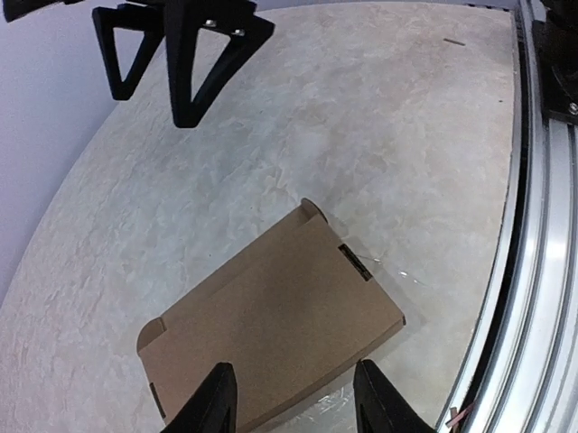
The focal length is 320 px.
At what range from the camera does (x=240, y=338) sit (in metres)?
0.197

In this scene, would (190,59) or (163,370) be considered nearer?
(190,59)

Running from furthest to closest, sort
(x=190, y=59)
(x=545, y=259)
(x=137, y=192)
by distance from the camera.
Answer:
(x=137, y=192)
(x=545, y=259)
(x=190, y=59)

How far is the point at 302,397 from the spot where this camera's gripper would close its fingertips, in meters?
0.104

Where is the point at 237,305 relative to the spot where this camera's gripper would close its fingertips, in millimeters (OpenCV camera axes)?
(-37, 9, 115)

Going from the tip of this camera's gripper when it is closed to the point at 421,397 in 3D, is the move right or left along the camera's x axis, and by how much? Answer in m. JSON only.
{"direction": "right", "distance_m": 0.089}

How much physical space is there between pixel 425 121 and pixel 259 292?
8.99 inches

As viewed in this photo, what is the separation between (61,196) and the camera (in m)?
0.506

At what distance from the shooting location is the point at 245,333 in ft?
0.649

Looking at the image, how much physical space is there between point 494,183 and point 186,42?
25.3 centimetres

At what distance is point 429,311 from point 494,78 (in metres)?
0.269

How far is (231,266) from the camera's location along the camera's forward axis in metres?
0.287

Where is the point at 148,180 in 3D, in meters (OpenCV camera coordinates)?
(-0.193, -0.050, 0.406)

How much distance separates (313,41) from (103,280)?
446mm

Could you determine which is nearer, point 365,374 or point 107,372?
point 365,374

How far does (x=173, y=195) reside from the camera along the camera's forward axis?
0.370 meters

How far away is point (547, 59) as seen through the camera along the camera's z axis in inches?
9.88

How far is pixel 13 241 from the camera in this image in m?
0.472

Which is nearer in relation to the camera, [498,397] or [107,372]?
[498,397]

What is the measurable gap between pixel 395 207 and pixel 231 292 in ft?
0.492

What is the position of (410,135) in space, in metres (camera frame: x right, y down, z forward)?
(0.117, -0.079, 0.288)

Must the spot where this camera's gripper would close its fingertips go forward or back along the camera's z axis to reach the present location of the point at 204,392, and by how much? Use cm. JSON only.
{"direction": "back", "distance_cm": 2.1}

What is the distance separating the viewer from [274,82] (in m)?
0.408

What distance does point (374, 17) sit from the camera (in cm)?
41.3

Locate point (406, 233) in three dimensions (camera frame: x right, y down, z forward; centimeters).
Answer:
(9.4, 1.3, 24.6)

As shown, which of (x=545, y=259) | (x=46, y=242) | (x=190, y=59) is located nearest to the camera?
(x=190, y=59)

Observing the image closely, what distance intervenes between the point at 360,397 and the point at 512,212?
0.216 meters
